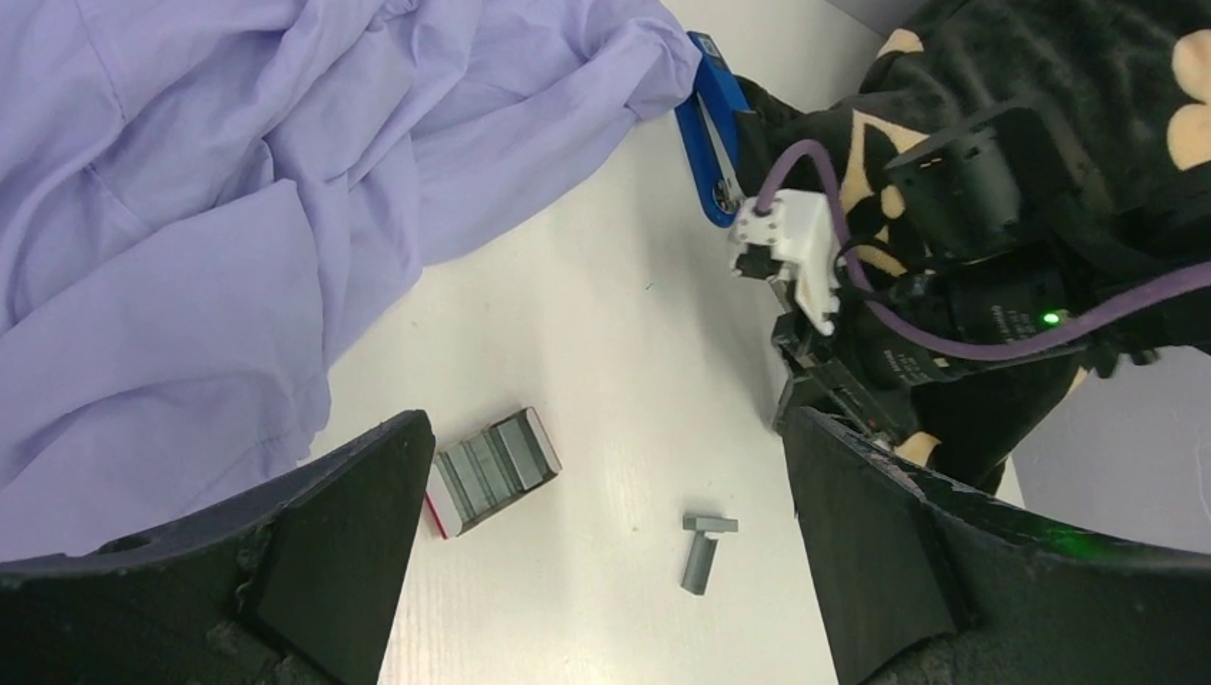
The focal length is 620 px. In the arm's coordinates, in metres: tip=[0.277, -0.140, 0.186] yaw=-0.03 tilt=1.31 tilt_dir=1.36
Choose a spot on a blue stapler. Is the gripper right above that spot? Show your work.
Blue stapler: at (717, 100)
Spot straight below the gripper: (389, 499)
Offset right in the image ≈ 0.187 m
Offset up in the image ≈ 0.297 m
Image right, in the arm's axes = (cos(yaw), sin(yaw)) = (cos(-0.03), sin(-0.03)) = (1.000, -0.030)
Image up, in the arm's axes = (-sin(yaw), cos(yaw)) = (0.030, 1.000)
Move = offset right · image right + offset up · image up = 0.187 · (1.000, -0.030) + 0.297 · (0.030, 1.000) = (0.196, 0.291) m
Target = tip + move = (0.277, -0.140) + (0.196, 0.291) = (0.473, 0.151) m
Distance to move = √(0.196² + 0.291²) = 0.351 m
Lined up (within 0.02 m)? 0.351 ≥ 0.02, so no
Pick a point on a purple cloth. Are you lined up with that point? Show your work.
Purple cloth: at (266, 150)
Spot straight below the gripper: (389, 499)
Offset right in the image ≈ -0.081 m
Offset up in the image ≈ 0.113 m
Image right, in the arm's axes = (cos(yaw), sin(yaw)) = (cos(-0.03), sin(-0.03)) = (1.000, -0.030)
Image up, in the arm's axes = (-sin(yaw), cos(yaw)) = (0.030, 1.000)
Move = offset right · image right + offset up · image up = -0.081 · (1.000, -0.030) + 0.113 · (0.030, 1.000) = (-0.078, 0.115) m
Target = tip + move = (0.277, -0.140) + (-0.078, 0.115) = (0.199, -0.025) m
Distance to move = √((-0.078)² + 0.115²) = 0.139 m
Lined up (within 0.02 m)? 0.139 ≥ 0.02, so no
